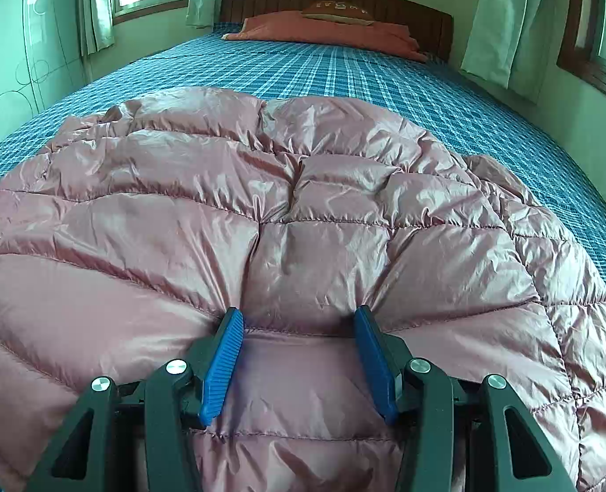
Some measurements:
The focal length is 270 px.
Note to self: check how much farther pixel (x=303, y=135) is from the camera than pixel (x=268, y=388). Roughly is fine.
Looks like 83 mm.
What's the distance from my viewpoint to the orange pillow at (x=326, y=30)? Roughly is fine.
Around 963 mm.
Estimate the distance between the camera and pixel (x=92, y=294). Roughly is fine.
Approximately 88 mm.
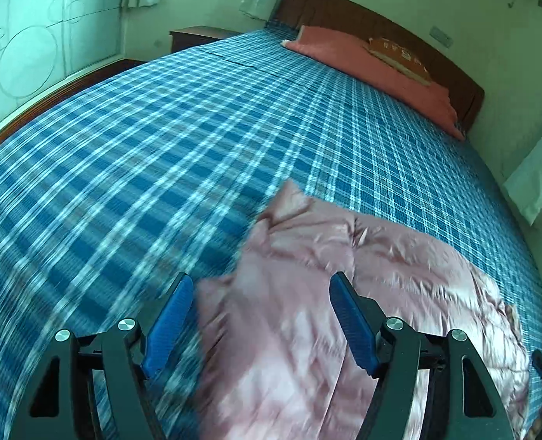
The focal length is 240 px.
Note to self: check how much farther the bed at (x=183, y=129) is from the camera than the jacket at (x=397, y=276). Roughly is fine.
Looks like 91 mm.
What's the distance from my viewpoint to pixel (x=114, y=266)? Roughly is fine.
Around 154 mm.
Estimate the distance between the camera and the salmon pillow at (x=378, y=62). Roughly is fine.
Approximately 845 mm.
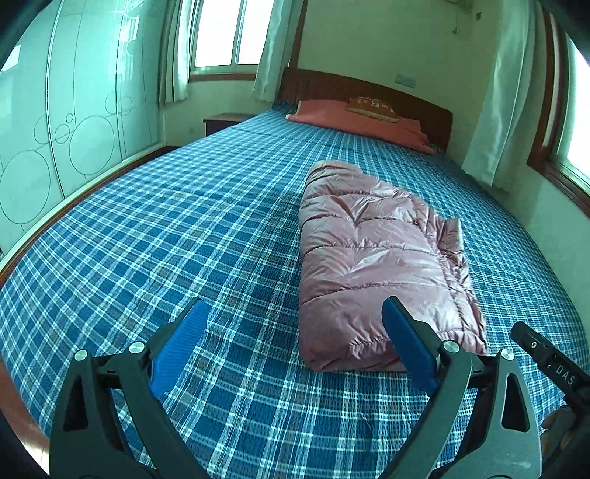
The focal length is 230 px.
Note to self: check how much farther the plaid bed at (x=147, y=228) is from the camera than pixel (x=294, y=318). Roughly is fine.
Looks like 65 mm.
What's the distance from my viewpoint to pixel (x=453, y=112)? Roughly is fine.
Around 1369 mm.
Estimate the distance between the camera and pixel (x=247, y=259). Roughly is fine.
Approximately 318 mm.
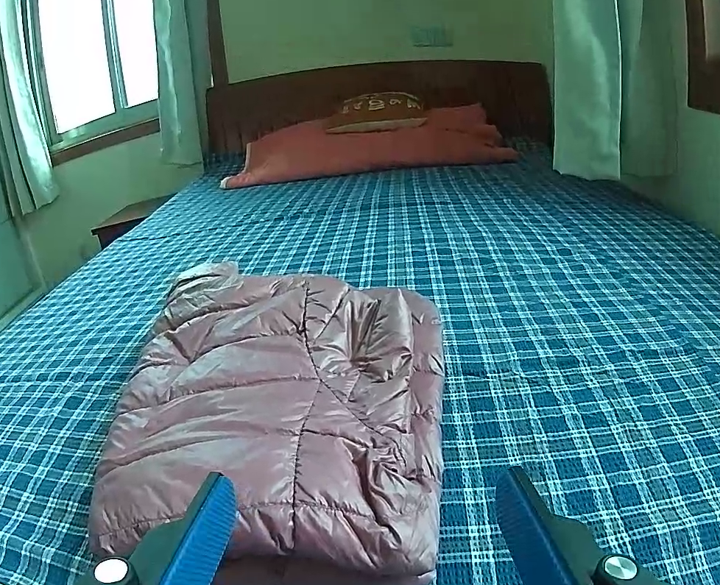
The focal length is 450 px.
Note to self: check how much farther pixel (x=274, y=238) is from the camera than pixel (x=244, y=316). Roughly is fine.
Looks like 495 mm.
What's the distance from my viewpoint to pixel (x=162, y=117)? Roughly is fine.
Around 1772 mm.
Estimate the distance between the camera and pixel (x=46, y=56). Roughly is fine.
Approximately 1841 mm.
